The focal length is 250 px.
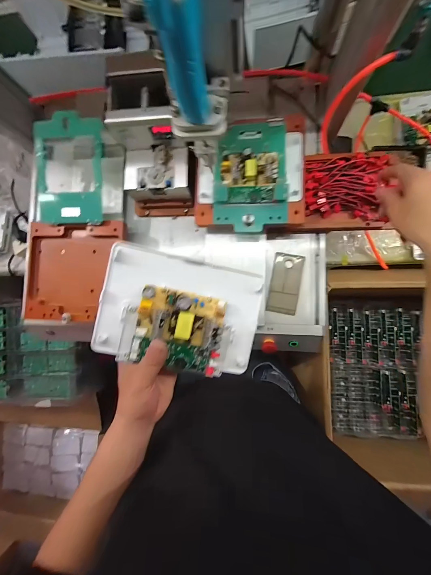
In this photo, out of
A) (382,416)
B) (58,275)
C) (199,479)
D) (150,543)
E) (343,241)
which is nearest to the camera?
(150,543)

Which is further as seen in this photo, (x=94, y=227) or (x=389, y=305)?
(x=389, y=305)

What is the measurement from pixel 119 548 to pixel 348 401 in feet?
2.25

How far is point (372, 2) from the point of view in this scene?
36.8cm

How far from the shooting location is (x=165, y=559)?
0.809 ft

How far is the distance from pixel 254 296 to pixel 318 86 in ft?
1.68

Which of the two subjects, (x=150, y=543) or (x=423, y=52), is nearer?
(x=150, y=543)

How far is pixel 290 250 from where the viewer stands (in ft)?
1.69

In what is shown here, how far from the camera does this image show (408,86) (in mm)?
704

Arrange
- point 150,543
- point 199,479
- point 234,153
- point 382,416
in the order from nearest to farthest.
1. point 150,543
2. point 199,479
3. point 234,153
4. point 382,416

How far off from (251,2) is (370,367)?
41.03 inches

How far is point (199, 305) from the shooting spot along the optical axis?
30.5 cm

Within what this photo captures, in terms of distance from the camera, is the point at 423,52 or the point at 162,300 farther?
the point at 423,52

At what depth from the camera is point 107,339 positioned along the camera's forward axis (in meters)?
0.29

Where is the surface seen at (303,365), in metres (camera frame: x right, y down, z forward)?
(0.223, 0.198, 0.643)

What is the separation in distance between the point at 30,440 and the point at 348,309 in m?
1.56

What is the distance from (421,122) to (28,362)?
1.36 meters

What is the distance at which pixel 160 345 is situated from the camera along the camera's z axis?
27.4 centimetres

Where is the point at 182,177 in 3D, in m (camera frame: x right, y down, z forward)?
(-0.061, -0.205, 0.472)

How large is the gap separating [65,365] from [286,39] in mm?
1156

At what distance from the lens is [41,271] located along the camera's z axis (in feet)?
1.73

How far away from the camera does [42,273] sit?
1.736 ft

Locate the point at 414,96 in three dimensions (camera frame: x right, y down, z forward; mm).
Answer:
(485, -464, 618)
